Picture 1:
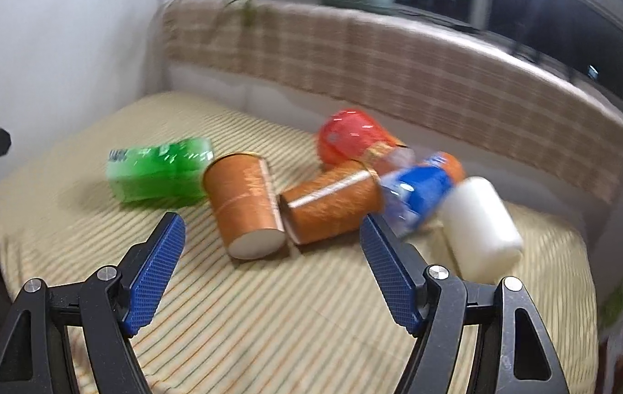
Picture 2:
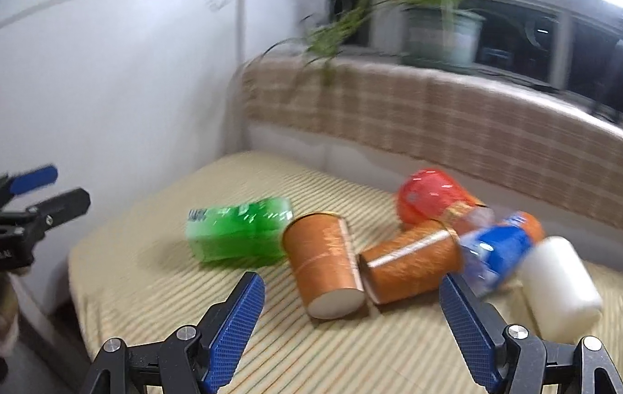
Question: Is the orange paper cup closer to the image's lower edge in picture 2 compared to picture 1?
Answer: Yes

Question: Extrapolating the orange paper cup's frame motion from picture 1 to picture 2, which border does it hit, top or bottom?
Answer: Bottom

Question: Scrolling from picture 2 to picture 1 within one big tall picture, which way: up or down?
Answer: Down

